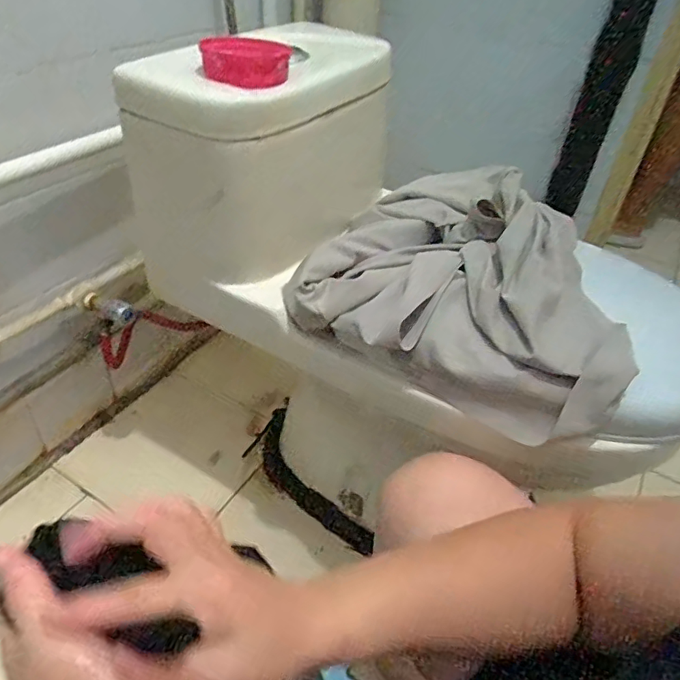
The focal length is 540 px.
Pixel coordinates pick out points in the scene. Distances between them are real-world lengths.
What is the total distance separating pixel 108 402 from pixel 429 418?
701 millimetres

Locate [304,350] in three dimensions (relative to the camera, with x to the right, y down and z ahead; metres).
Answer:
(-0.042, 0.012, 0.629)

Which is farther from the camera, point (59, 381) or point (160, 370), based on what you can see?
point (160, 370)

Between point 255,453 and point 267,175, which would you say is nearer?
point 267,175

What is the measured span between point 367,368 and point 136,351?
0.64 m

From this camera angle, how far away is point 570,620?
0.36 m

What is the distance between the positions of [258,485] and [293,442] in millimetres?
96

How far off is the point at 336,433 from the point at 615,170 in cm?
75.5

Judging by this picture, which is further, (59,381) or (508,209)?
(59,381)

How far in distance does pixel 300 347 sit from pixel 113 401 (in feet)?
1.87

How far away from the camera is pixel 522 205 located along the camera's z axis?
0.61 meters

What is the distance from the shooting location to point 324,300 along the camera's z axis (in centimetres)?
57.2

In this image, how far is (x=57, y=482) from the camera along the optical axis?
927mm

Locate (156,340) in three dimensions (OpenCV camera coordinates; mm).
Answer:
(-369, 1, 1086)

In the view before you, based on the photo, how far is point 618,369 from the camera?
0.51 metres

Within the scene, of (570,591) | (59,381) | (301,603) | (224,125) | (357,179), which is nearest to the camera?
(301,603)

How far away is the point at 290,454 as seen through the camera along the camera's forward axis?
98.3 centimetres

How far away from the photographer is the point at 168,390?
1070 millimetres

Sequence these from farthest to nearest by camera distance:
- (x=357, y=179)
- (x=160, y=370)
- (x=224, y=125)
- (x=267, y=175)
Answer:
(x=160, y=370), (x=357, y=179), (x=267, y=175), (x=224, y=125)

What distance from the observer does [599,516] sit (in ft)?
1.24

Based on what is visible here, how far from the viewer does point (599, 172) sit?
1.04m

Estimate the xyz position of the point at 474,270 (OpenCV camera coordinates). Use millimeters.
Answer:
(144, -75, 578)

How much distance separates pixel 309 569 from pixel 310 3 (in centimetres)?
101.4
